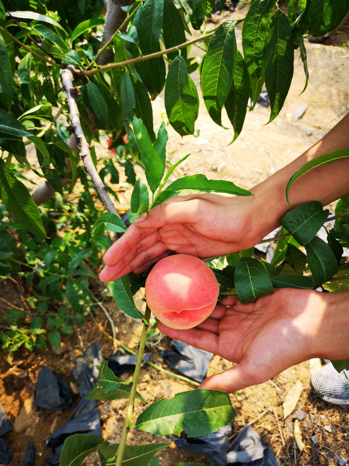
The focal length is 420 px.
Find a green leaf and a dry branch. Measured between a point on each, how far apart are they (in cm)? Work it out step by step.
Green leaf: pixel (278, 62), depth ≈ 41.6 cm
Dry branch: pixel (83, 139), depth ≈ 44.4 cm
Gap across the image ≈ 20.9 cm
Depth gap = 44.4 − 41.6 = 2.8 cm
Straight-line distance = √(gap across the image² + depth gap²) = √(20.9² + 2.8²) = 21.1 cm
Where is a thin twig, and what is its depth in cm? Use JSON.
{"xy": [152, 56], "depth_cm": 46.5}
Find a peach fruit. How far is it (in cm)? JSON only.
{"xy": [181, 291], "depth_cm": 43.9}
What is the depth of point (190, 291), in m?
0.439
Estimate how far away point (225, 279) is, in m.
0.503
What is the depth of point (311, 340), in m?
0.448
